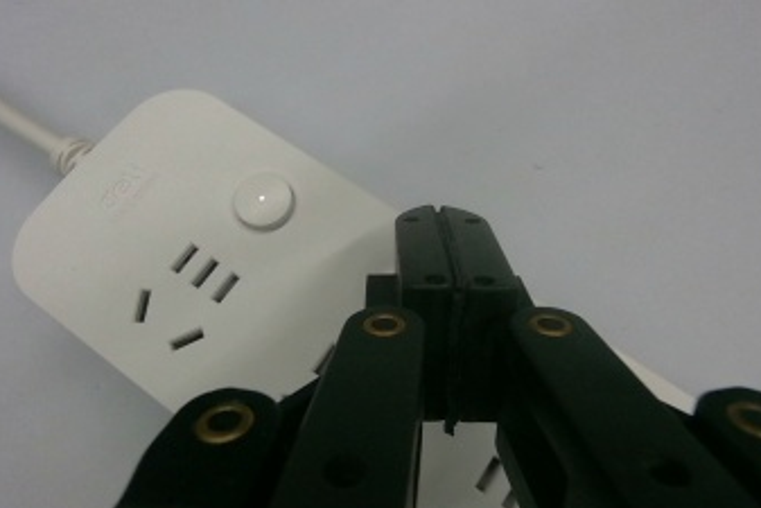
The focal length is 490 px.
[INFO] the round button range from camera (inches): 5
